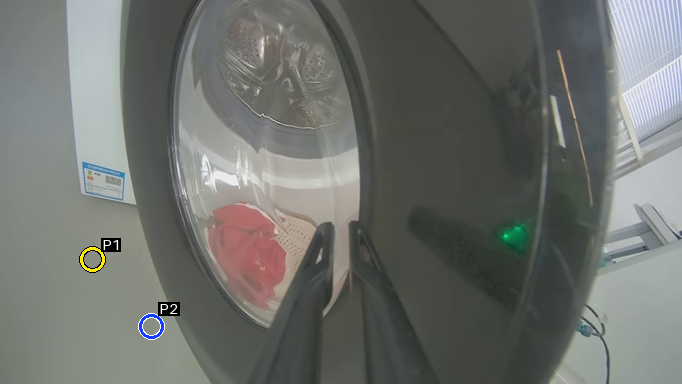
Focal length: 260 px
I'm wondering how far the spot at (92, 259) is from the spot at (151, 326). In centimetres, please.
18.3 cm
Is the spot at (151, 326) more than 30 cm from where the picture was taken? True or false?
true
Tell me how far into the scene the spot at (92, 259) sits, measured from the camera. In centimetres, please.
50.5 cm
